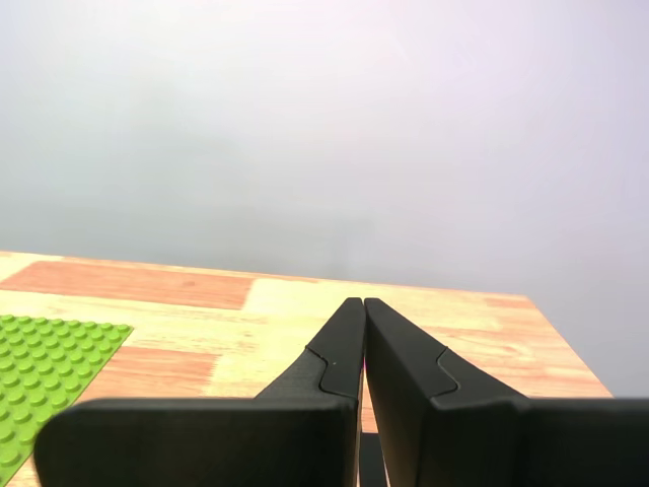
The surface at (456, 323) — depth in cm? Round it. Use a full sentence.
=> Seen from the camera, the surface at (456, 323) lies at a depth of 47 cm.
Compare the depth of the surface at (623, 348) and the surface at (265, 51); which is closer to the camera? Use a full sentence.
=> The nearer to the camera, of the surface at (623, 348) and the surface at (265, 51), is the surface at (265, 51).
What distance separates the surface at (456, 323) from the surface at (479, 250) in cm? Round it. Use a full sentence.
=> The distance of the surface at (456, 323) from the surface at (479, 250) is about 66 cm.
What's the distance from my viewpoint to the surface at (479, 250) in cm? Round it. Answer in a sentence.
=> The camera's distance to the surface at (479, 250) comes out to 107 cm.
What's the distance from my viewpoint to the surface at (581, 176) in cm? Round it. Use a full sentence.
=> The surface at (581, 176) has a depth from the camera of 99 cm.
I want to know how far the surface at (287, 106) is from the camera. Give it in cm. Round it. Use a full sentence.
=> The distance from the camera to the surface at (287, 106) is 95 cm.
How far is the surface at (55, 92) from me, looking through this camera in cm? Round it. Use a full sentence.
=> Looking through the camera, the surface at (55, 92) is about 95 cm away.
